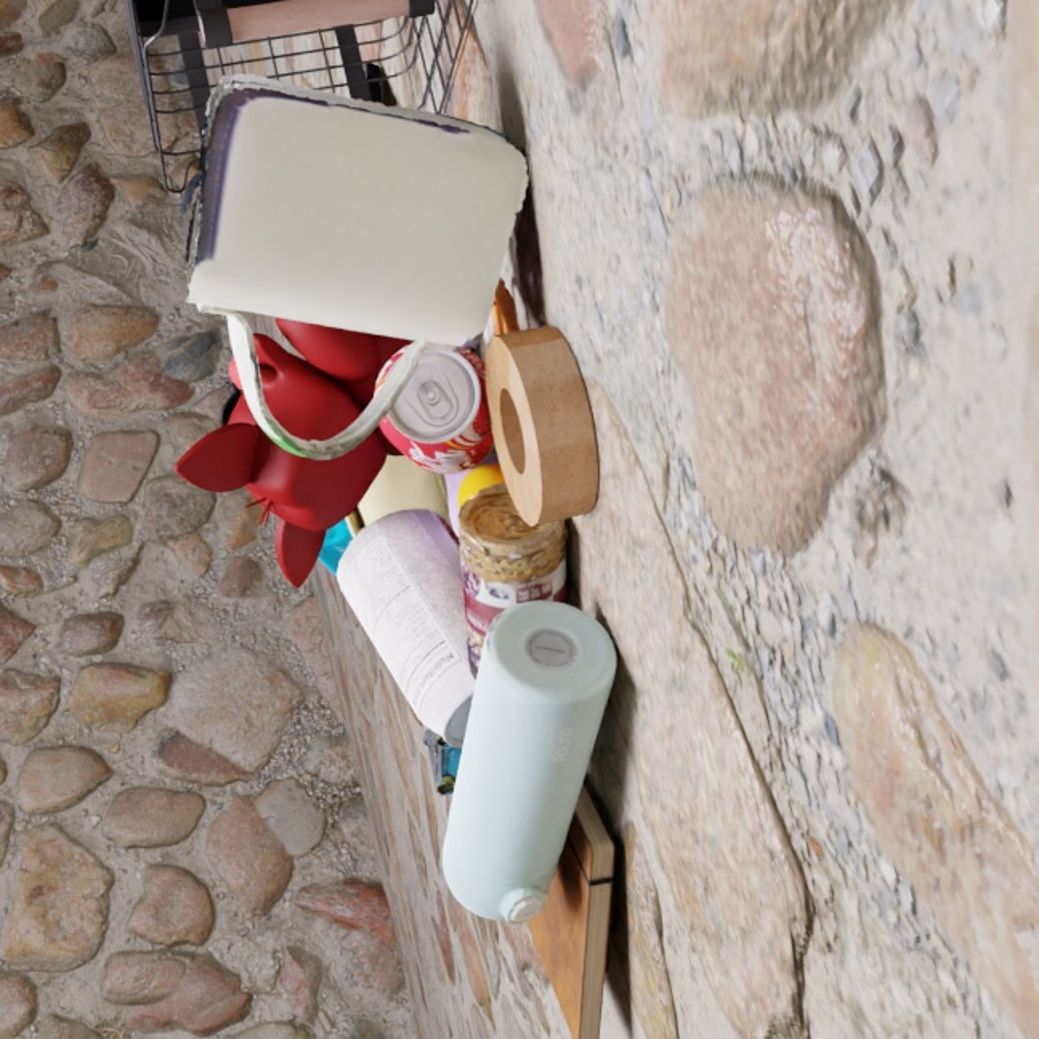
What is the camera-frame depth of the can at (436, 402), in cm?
80.1
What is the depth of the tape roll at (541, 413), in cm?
71.1
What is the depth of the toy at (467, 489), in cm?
88.9
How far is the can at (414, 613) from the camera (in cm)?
88.2
